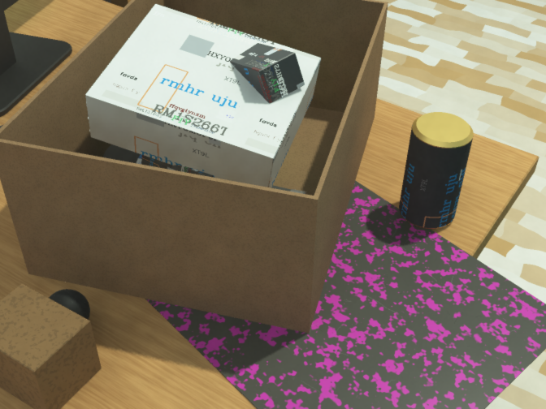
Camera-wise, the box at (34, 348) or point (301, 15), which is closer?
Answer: The nearer one is the box at (34, 348).
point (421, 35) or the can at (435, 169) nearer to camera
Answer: The can at (435, 169).
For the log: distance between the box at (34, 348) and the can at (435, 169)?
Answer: ~43.1 cm
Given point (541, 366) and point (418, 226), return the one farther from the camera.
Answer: Point (541, 366), it's more distant.
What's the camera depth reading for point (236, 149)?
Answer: I'd say 68.1 cm.
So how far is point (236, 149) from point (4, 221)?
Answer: 31.0 cm
